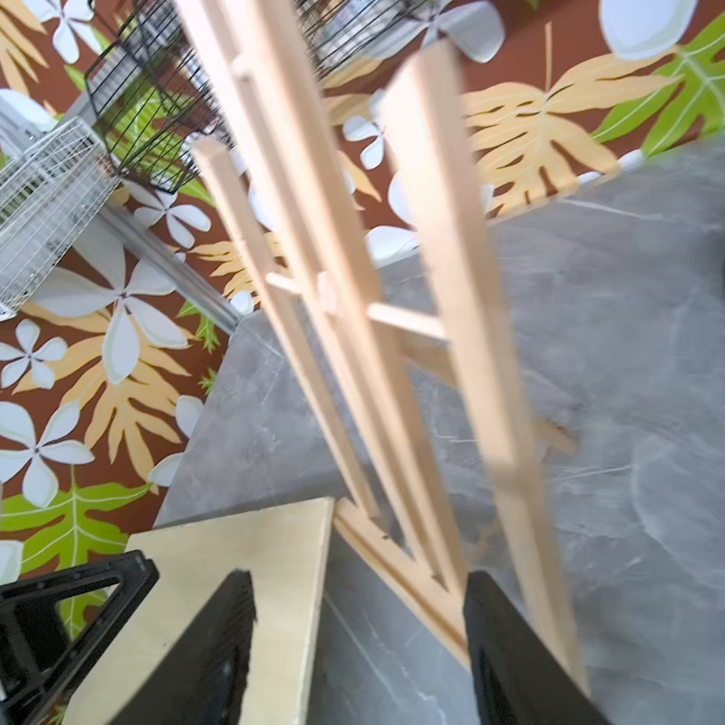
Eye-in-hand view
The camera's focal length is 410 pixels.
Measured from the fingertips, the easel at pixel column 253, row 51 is 134 millimeters away.
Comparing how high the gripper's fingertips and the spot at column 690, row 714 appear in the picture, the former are higher.
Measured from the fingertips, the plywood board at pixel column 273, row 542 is 286 millimeters away.
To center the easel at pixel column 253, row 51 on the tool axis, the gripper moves 30 millimeters left and 109 millimeters up.
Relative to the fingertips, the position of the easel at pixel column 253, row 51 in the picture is higher.
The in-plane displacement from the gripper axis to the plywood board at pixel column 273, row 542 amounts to 76 millimeters left and 202 millimeters down.
